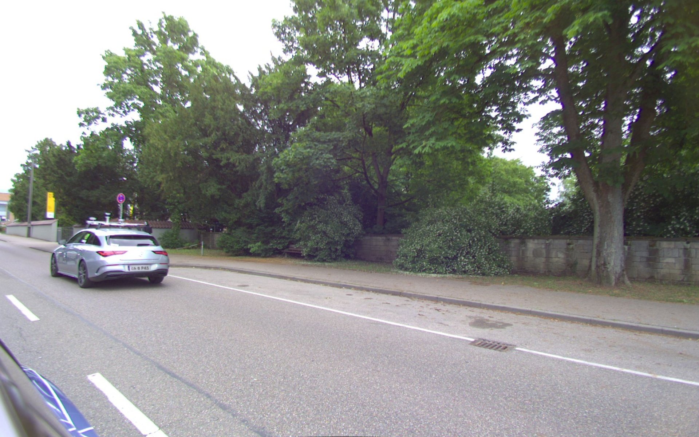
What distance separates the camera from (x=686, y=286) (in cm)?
996

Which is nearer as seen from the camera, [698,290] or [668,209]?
[698,290]

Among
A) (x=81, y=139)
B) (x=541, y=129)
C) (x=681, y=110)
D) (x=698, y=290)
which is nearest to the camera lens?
(x=698, y=290)

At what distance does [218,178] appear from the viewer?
776 inches

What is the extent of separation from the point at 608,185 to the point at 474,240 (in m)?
4.10

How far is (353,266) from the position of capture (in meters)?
15.5

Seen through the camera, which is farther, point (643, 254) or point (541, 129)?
point (541, 129)

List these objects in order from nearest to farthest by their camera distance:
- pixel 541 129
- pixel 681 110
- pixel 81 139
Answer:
pixel 681 110, pixel 541 129, pixel 81 139

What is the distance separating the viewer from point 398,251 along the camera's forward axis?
14020 millimetres

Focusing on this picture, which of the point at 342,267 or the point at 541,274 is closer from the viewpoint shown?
the point at 541,274

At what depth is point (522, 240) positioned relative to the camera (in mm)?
13199

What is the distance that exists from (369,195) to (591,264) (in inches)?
390

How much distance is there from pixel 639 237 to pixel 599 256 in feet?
7.03

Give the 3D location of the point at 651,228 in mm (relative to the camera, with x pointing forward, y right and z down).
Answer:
(11048, 9350, 344)

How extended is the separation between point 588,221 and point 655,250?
2038 mm

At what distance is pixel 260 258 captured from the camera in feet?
62.1

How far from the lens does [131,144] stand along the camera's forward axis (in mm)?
25245

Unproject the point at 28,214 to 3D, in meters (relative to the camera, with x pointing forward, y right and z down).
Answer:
(49.11, -42.64, -0.40)

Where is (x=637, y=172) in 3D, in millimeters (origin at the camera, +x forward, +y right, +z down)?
(10409, 8404, -1264)

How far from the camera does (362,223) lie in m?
18.1

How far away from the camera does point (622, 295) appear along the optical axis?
28.6 ft

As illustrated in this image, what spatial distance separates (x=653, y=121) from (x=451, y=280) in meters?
7.37

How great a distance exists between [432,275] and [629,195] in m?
6.02
